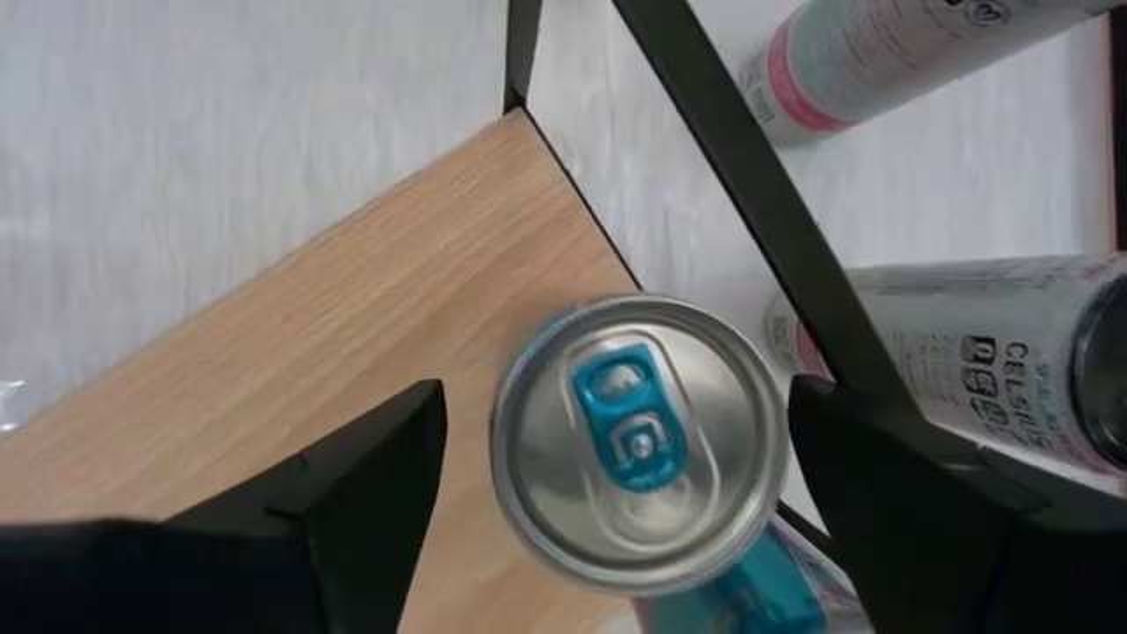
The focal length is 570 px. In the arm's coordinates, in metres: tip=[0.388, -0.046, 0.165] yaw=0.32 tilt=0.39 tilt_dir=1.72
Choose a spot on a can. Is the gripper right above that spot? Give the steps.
Can: pixel (640, 428)
Going straight down, the gripper lands at: (616, 415)
Gap right in the picture ≈ 0.003 m
Gap up in the picture ≈ -0.001 m
Picture right, in the arm's axes = (cos(yaw), sin(yaw)) = (cos(0.32), sin(0.32)) = (0.949, 0.315)
Picture up, in the arm's axes = (-sin(yaw), cos(yaw)) = (-0.315, 0.949)
Move = gap right × picture right + gap up × picture up = 0.003 × (0.949, 0.315) + (-0.001) × (-0.315, 0.949) = (0.003, 0.000) m
Goal = tip + move = (0.388, -0.046) + (0.003, 0.000) = (0.391, -0.046) m
Distance to move = √(0.003² + 0.000²) = 0.003 m
Lined up (within 0.02 m)? 0.003 < 0.02, so yes
